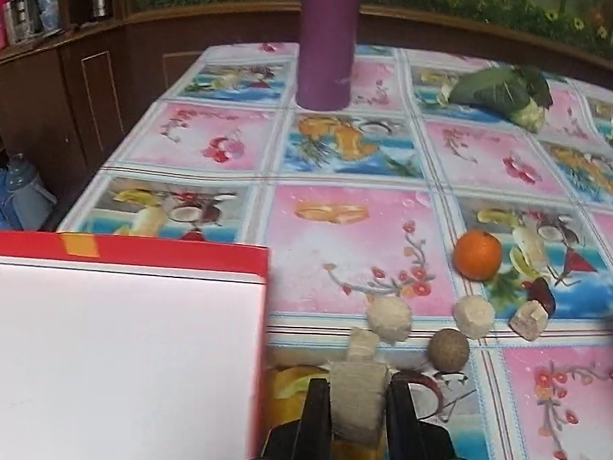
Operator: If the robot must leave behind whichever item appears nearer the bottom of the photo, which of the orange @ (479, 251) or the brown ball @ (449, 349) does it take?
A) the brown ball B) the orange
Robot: B
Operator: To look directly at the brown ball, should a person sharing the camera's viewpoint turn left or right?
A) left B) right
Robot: B
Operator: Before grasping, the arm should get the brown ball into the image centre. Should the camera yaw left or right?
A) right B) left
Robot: A
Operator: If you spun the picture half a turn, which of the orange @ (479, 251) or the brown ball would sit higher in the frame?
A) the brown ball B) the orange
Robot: A
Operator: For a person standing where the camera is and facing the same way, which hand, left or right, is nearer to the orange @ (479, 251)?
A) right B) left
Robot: A
